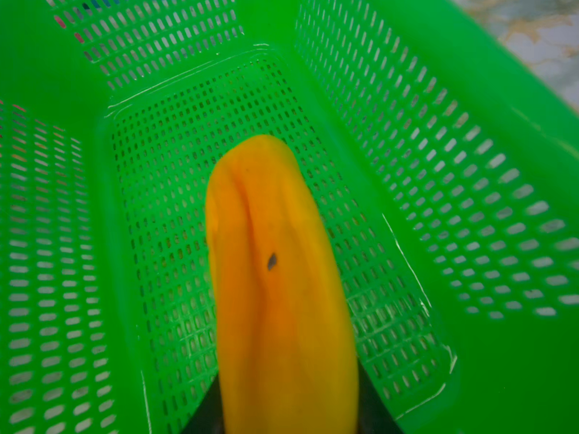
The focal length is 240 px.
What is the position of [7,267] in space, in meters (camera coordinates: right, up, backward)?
(-0.146, -0.024, -0.124)

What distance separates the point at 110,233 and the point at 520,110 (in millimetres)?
246

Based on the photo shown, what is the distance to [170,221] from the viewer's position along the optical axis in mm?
189

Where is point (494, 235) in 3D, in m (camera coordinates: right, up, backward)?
(0.094, -0.008, -0.113)

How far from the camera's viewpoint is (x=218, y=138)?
20.8 cm

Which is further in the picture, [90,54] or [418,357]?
[90,54]

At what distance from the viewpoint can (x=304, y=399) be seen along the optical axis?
6.4cm

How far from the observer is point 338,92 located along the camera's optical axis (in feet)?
0.602

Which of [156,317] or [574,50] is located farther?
[574,50]

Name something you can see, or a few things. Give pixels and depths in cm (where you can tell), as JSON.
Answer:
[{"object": "long yellow-orange fruit", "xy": [277, 263]}, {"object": "green basket", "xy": [485, 187], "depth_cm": 10.9}]

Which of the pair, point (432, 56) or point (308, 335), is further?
point (432, 56)

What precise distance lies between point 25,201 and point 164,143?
0.099m

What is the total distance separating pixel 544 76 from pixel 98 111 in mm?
397

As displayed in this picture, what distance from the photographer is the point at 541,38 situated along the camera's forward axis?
0.719 feet

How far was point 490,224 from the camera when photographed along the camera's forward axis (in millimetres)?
114

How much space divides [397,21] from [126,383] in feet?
0.797

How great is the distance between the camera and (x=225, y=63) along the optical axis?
236mm

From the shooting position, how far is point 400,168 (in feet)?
0.506
